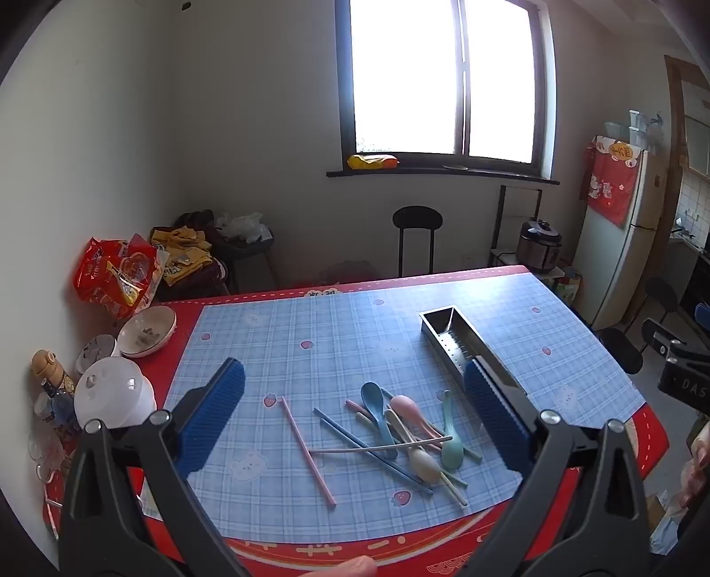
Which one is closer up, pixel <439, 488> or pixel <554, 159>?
Closer: pixel <439, 488>
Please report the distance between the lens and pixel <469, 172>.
I'd estimate 1.35 metres.
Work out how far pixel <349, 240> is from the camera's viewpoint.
The camera is 1.47 metres from pixel <349, 240>.
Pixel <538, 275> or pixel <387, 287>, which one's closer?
Looks like pixel <387, 287>.
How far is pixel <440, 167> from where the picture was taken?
Pixel <440, 167> sits about 1.38 metres away.
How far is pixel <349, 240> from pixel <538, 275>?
That's roughly 1.13 metres.
